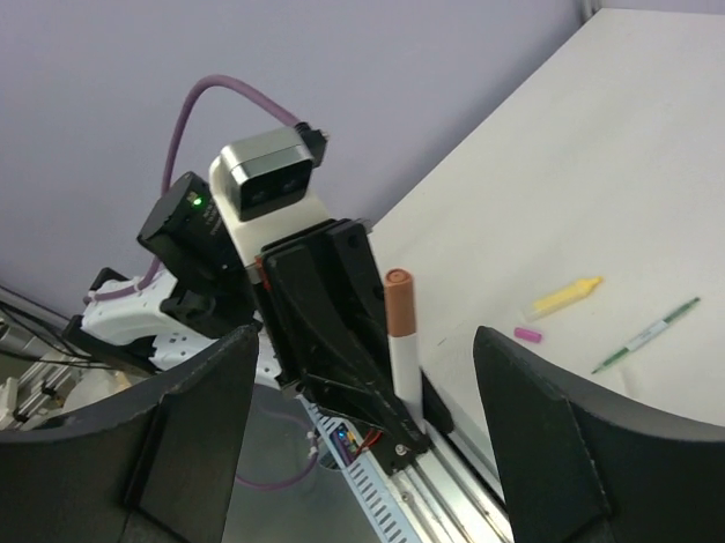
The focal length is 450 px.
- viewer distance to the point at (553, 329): 54.5 centimeters
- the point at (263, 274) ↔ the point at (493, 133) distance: 66.1 centimeters
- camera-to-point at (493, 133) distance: 79.2 centimeters
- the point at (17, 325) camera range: 61.8 centimeters
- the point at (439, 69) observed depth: 77.4 centimeters
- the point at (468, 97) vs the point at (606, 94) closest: the point at (606, 94)
